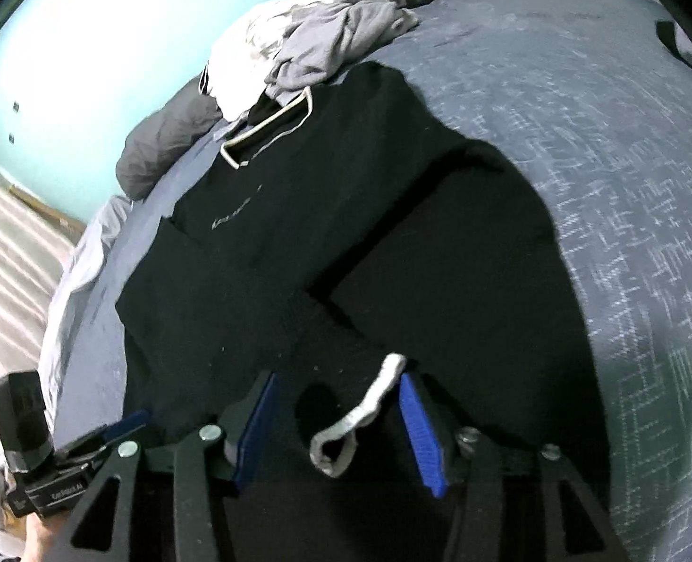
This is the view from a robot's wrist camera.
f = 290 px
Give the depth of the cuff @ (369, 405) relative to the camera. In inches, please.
4.4

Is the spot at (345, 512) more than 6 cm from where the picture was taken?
Yes

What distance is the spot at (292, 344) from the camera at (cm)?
14.9

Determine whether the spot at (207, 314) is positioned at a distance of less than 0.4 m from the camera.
Yes

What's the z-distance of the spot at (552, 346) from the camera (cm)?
8.8

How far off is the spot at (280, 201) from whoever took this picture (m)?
0.224

